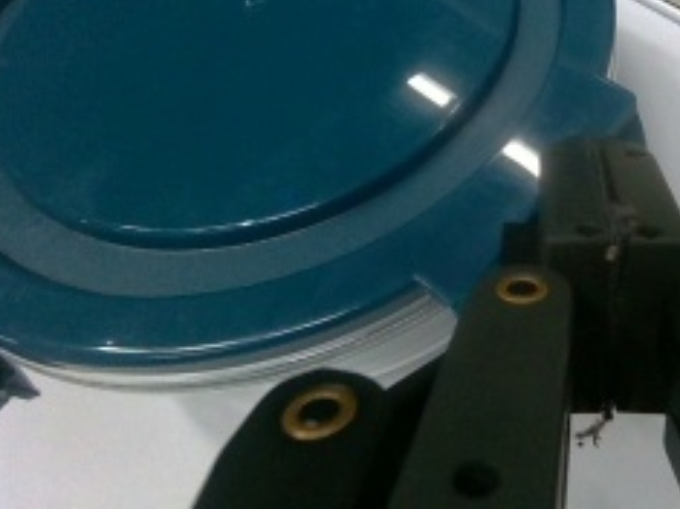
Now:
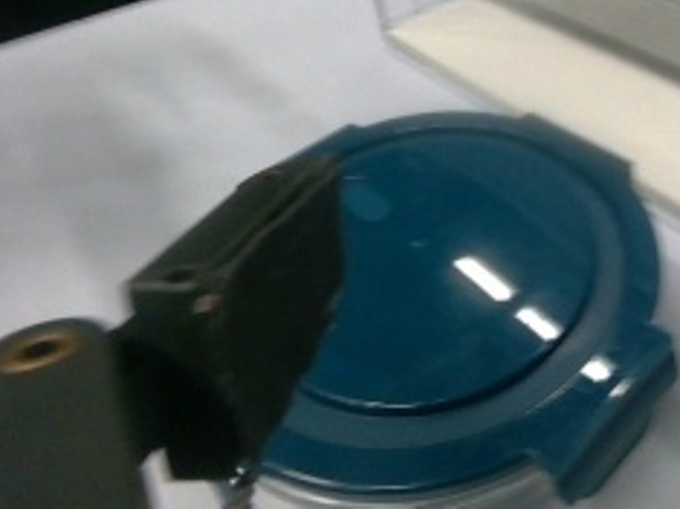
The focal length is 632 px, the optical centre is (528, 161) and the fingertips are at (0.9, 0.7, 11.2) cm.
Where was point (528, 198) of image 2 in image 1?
out of view
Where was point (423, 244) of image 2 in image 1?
[262, 2]
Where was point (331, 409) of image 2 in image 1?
[122, 239]
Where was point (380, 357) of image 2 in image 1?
[193, 158]
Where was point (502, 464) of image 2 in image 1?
[380, 298]
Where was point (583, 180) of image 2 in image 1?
out of view
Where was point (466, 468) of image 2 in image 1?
[329, 307]
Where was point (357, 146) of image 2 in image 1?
out of view
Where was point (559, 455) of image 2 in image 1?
[466, 279]
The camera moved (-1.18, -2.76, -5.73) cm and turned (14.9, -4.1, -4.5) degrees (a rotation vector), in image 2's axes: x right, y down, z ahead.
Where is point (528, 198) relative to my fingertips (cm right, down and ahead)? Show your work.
In image 1: out of view, so can't triangulate
Estimated depth ~ 21.1 cm
Right of the camera = (x - centre x) * depth / focal length = (528 - 528) * 21.1 / 632 = 0.0 cm
Down from the camera = (y - centre y) * depth / focal length = (198 - 161) * 21.1 / 632 = 1.2 cm
Offset = (right, down, depth) - fingertips = (0.0, 1.2, 21.1) - (0.9, 0.7, 11.2) = (-0.9, 0.5, 9.9) cm
Would the fingertips close on that exact spot? no
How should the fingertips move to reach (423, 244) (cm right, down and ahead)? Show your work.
In image 1: (262, 2)
Lens distortion: small
With the camera's turn undone = (262, 2) rotated by (-14.9, 4.1, 4.5) degrees = (328, 154)
Parallax in x = 328 - 423 = -95 px
Pixels from centre = 328 - 528 = -200 px
Depth = (focal length * move right - pixels from centre * move ahead) / parallax = (632 * (-1.18) - (-200) * (-5.73)) / (-95) = (-745.76 - 1146) / (-95) = -1891.76 / (-95) = 19.9 cm
Right of the camera = (x - centre x) * depth / focal length = (423 - 528) * 19.9 / 632 = -3.3 cm
Down from the camera = (y - centre y) * depth / focal length = (244 - 161) * 19.9 / 632 = 2.6 cm
Offset = (right, down, depth) - fingertips = (-3.3, 2.6, 19.9) - (0.9, 0.7, 11.2) = (-4.2, 1.9, 8.7) cm
Would the fingertips close on that exact spot? no
